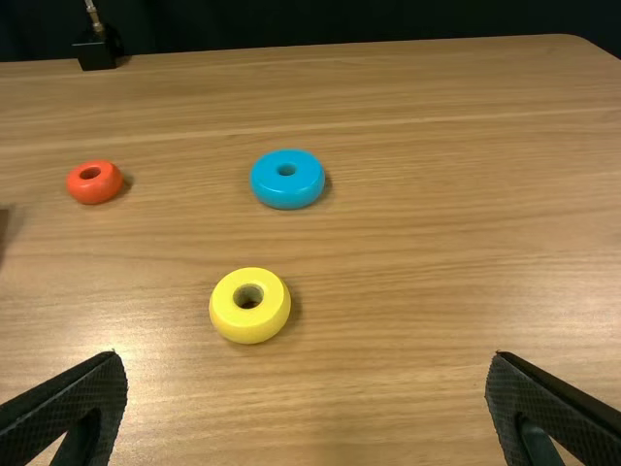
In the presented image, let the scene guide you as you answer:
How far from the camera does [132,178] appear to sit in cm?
34.2

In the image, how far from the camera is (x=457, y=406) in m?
0.198

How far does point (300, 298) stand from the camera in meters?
0.248

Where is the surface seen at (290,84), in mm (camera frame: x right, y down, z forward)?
(-17, -186, 468)

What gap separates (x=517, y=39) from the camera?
56.3 centimetres

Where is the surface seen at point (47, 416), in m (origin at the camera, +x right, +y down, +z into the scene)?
(-0.047, 0.033, 0.068)

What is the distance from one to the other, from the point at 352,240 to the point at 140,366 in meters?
0.164

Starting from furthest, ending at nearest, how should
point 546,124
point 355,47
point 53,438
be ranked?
point 355,47 → point 546,124 → point 53,438

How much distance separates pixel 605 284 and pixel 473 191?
11.4cm

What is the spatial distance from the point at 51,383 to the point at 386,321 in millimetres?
191

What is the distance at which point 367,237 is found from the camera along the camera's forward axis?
11.19 inches

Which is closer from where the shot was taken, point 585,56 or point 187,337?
point 187,337

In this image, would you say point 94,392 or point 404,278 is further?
point 404,278

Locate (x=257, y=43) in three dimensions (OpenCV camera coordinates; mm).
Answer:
(-78, -319, 624)

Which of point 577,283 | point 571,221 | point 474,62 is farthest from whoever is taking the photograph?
point 474,62

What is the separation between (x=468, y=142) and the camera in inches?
14.62

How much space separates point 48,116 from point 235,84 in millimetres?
219

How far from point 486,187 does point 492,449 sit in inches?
8.33

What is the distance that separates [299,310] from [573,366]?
0.529ft

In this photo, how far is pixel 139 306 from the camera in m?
0.246

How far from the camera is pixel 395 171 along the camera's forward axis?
1.117 ft

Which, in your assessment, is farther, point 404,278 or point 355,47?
point 355,47

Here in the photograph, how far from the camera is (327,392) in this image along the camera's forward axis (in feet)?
0.671
